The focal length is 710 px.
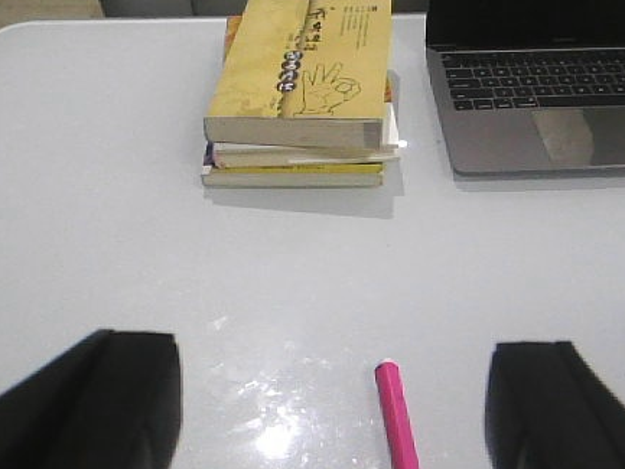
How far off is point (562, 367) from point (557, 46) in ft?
2.335

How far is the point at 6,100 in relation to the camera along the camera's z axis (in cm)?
70.4

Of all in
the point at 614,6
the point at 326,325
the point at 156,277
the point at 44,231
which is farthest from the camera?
the point at 614,6

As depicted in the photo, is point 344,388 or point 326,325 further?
point 326,325

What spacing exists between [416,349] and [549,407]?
0.391 metres

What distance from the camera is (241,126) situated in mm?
573

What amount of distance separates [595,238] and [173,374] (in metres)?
0.502

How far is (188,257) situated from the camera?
546mm

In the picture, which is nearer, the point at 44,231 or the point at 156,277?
the point at 156,277

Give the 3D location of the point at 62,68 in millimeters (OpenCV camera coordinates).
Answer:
(-258, -172, 746)

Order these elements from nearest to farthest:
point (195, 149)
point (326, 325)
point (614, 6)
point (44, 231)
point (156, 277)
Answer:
point (326, 325), point (156, 277), point (44, 231), point (195, 149), point (614, 6)

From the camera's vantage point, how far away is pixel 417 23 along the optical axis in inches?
31.53

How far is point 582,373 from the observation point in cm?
9.9

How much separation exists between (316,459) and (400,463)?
0.166 ft

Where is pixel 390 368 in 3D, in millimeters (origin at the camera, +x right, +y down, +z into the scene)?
(49, 85, 446)

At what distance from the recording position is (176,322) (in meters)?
0.501

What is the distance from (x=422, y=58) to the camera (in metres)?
0.747

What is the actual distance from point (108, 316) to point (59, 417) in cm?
43.2

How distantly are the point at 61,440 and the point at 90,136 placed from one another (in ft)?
2.000

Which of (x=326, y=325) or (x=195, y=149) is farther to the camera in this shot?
(x=195, y=149)

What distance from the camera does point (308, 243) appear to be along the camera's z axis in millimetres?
554

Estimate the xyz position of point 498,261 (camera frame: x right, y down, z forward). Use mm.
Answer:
(141, 21, 533)

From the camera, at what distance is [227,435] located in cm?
43.7
